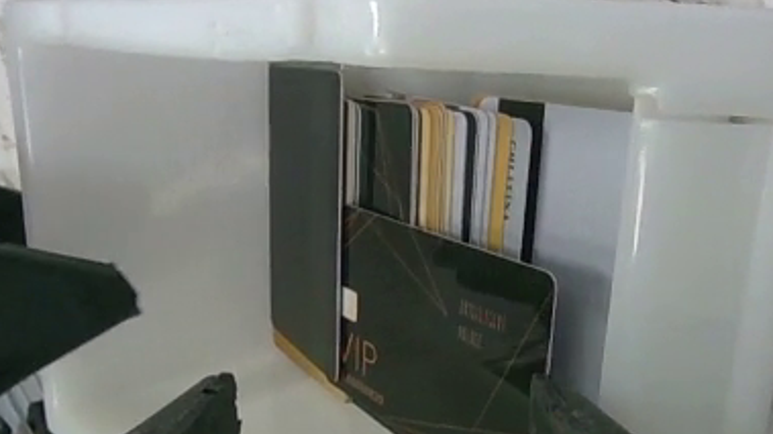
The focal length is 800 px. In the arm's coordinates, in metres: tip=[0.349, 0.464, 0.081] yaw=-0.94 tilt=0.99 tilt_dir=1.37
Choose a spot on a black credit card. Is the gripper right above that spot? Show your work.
Black credit card: pixel (443, 316)
Spot straight below the gripper: (502, 352)
Error right in the image: about -0.018 m
Error up in the image: about 0.004 m
Image right, in the arm's axes = (cos(yaw), sin(yaw)) = (cos(-0.94), sin(-0.94)) = (0.590, -0.808)
Image up, in the arm's axes = (-sin(yaw), cos(yaw)) = (0.808, 0.590)
Move = error right * image right + error up * image up = -0.018 * (0.590, -0.808) + 0.004 * (0.808, 0.590) = (-0.007, 0.017) m
Goal = tip + move = (0.349, 0.464) + (-0.007, 0.017) = (0.342, 0.481) m
Distance to move = sqrt((-0.007)^2 + 0.017^2) = 0.018 m
Lined up (within 0.02 m)? 0.018 < 0.02, so yes
